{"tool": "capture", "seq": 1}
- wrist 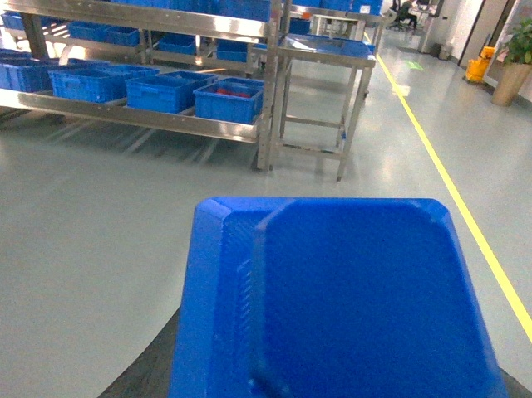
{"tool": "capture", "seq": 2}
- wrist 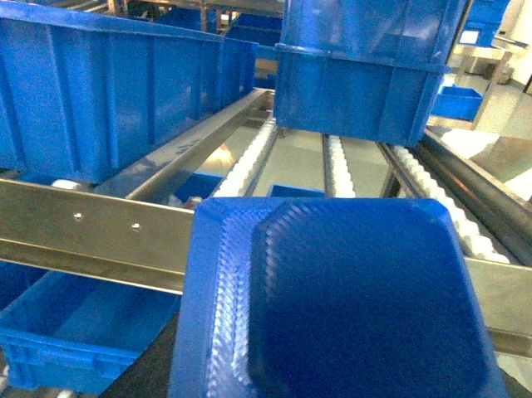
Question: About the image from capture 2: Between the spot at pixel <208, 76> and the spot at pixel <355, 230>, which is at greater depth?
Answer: The spot at pixel <208, 76>

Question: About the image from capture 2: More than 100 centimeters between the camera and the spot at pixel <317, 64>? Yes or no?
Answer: No

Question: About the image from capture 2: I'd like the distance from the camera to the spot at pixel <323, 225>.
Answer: 7.5 centimeters

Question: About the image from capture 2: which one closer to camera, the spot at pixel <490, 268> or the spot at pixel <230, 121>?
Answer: The spot at pixel <490, 268>

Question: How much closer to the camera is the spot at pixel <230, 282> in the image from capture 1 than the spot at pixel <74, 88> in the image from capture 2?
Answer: 25.6 centimeters

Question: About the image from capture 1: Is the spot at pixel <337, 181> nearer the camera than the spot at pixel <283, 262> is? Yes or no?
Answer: No

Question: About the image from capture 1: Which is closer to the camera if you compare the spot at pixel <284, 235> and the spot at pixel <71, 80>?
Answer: The spot at pixel <284, 235>

